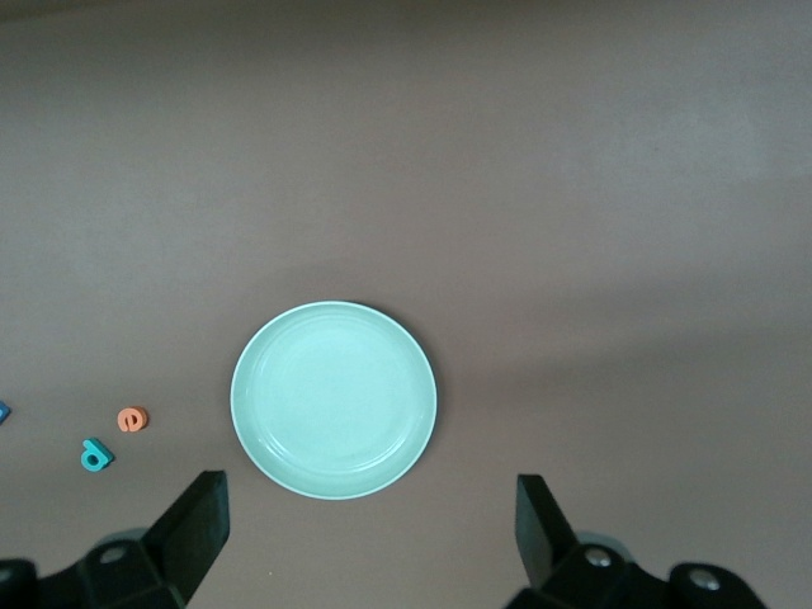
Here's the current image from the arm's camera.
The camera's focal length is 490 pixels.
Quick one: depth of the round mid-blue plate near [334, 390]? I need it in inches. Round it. 19
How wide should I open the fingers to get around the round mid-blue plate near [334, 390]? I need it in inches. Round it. 8
